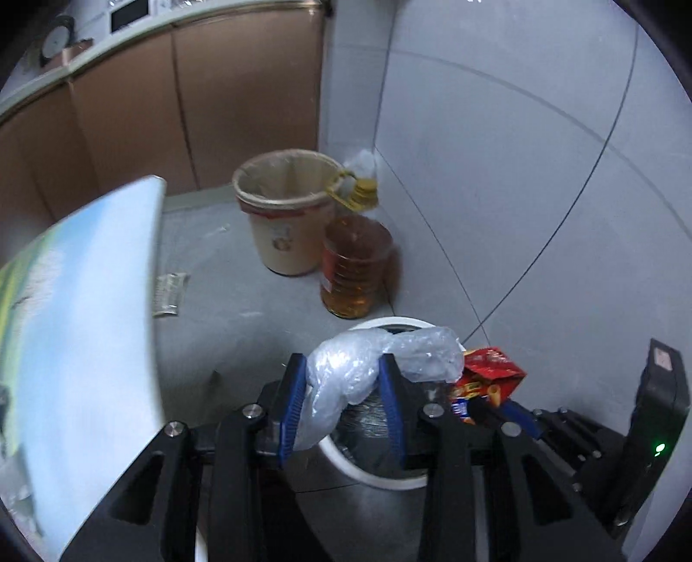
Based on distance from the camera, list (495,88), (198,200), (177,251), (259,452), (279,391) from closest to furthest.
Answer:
(259,452) → (279,391) → (495,88) → (177,251) → (198,200)

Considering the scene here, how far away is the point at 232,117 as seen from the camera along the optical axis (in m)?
0.672

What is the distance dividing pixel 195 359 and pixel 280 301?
27.7 cm

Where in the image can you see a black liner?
(366,436)

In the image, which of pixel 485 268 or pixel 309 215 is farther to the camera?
pixel 309 215

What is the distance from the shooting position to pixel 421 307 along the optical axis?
1.812 ft

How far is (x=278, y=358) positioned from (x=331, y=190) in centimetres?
39.7

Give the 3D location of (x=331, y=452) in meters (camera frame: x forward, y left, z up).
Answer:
(0.273, 0.013, -0.191)

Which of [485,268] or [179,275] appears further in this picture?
[179,275]

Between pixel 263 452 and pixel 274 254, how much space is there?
654 millimetres

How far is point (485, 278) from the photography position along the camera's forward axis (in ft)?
1.096

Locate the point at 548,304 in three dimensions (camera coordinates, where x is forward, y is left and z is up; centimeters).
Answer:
(22.5, -22.4, -1.5)

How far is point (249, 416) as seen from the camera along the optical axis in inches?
2.76

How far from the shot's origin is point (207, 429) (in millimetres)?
69

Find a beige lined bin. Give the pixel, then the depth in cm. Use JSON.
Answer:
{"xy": [281, 233], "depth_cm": 60.2}

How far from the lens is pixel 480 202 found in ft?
1.048

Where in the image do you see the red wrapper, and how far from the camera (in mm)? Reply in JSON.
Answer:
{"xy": [488, 371], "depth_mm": 151}

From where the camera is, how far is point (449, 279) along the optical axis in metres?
0.433

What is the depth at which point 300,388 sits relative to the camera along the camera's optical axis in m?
0.097

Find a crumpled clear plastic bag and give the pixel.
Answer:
[414,350]

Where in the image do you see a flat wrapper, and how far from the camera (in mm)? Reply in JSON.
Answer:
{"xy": [169, 289], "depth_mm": 685}

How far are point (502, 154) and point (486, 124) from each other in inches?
2.08
